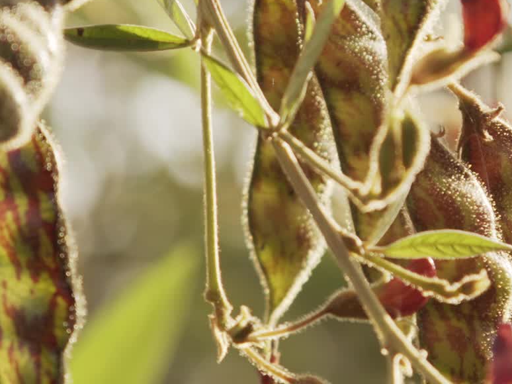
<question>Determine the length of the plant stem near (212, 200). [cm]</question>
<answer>4.9 centimeters</answer>
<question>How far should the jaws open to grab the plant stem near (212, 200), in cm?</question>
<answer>0.2 centimeters</answer>
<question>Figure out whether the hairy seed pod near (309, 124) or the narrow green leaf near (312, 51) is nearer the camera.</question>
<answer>The narrow green leaf</answer>
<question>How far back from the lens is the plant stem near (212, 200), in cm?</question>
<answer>26.8 centimeters</answer>
